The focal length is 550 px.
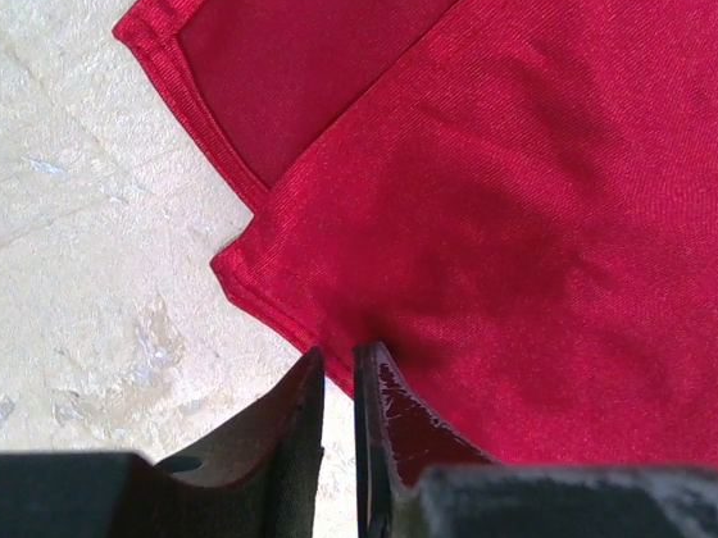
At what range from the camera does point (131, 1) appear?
0.119 m

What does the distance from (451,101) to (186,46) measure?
0.194 ft

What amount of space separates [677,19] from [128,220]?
0.135 metres

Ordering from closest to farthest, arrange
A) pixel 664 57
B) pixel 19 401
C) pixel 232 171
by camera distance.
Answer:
pixel 664 57 < pixel 232 171 < pixel 19 401

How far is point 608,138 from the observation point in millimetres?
112

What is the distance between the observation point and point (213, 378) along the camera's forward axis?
0.170m

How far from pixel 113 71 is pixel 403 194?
7.3 centimetres

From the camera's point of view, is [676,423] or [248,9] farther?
[676,423]

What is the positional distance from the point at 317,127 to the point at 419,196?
28 mm

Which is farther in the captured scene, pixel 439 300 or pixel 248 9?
pixel 439 300

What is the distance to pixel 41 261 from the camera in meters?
0.161

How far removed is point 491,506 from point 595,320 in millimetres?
111

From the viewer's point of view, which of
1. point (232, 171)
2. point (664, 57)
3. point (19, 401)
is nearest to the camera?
point (664, 57)

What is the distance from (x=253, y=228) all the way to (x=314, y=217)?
0.017 metres

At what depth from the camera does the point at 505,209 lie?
12.4 cm

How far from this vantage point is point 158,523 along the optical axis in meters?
0.040

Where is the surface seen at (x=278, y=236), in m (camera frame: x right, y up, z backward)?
(-0.020, 0.008, -0.140)

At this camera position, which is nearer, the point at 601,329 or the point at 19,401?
the point at 601,329

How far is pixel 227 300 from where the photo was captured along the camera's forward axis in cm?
15.4

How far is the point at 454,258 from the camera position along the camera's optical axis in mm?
133

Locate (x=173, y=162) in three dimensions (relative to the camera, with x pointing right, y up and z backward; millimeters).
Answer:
(-46, 26, -137)

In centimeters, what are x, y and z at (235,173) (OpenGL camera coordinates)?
(-3.0, 2.3, -13.3)

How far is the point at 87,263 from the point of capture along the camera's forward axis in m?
0.158
